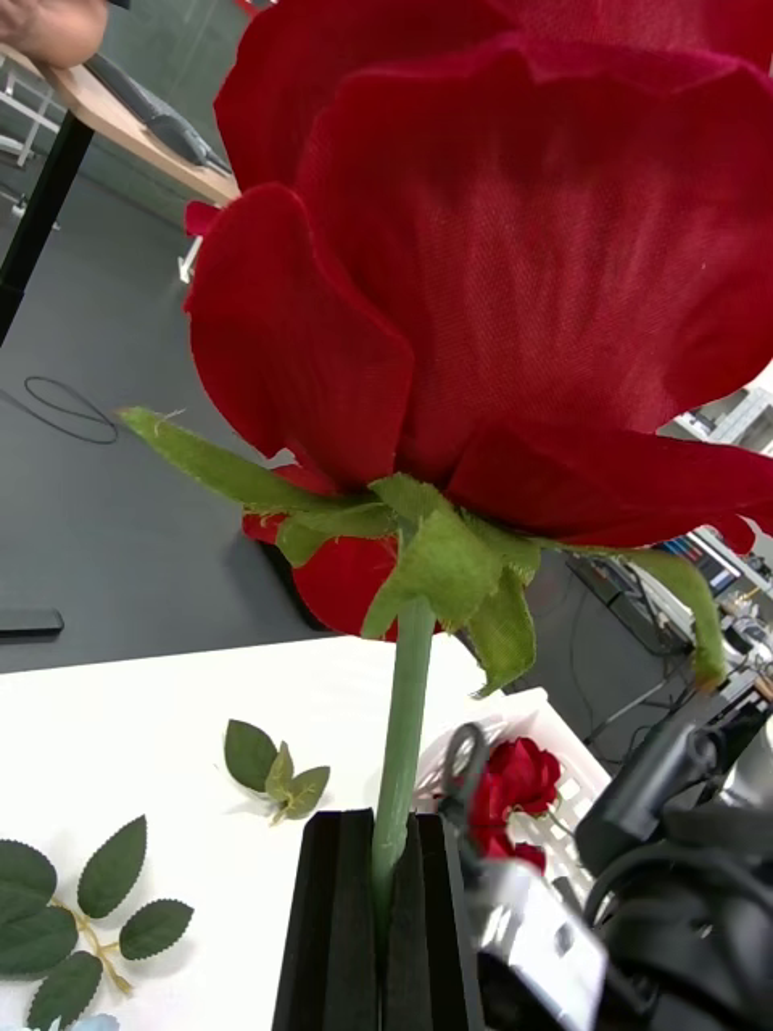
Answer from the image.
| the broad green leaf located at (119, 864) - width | 3.1 centimeters |
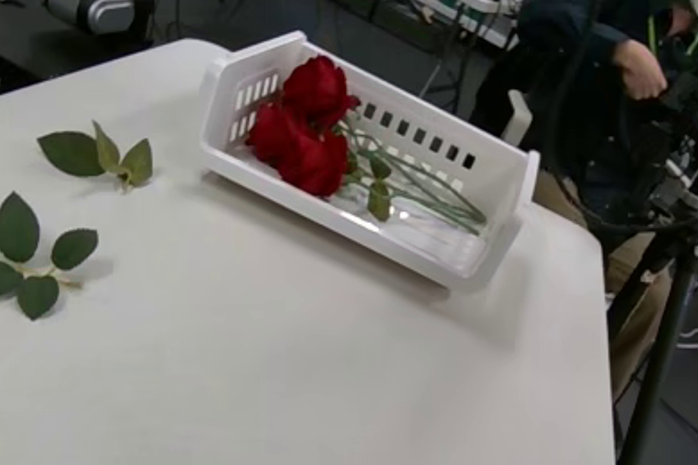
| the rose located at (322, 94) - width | 7.6 centimeters |
